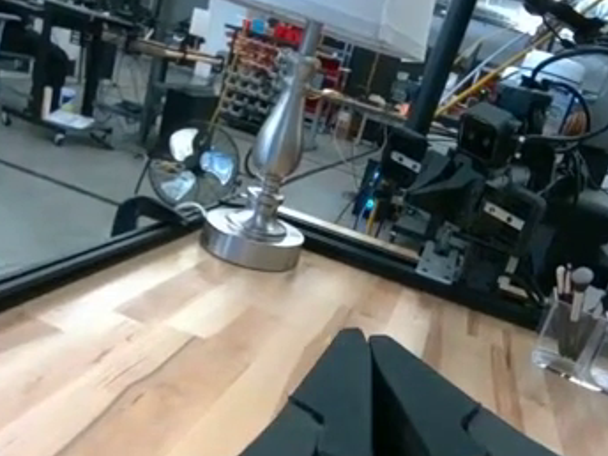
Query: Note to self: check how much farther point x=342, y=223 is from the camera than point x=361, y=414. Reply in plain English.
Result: Around 57.7cm deeper.
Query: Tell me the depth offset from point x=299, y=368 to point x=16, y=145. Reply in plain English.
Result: About 264.0cm further away.
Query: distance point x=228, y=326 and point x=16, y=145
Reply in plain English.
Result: About 302.2cm.
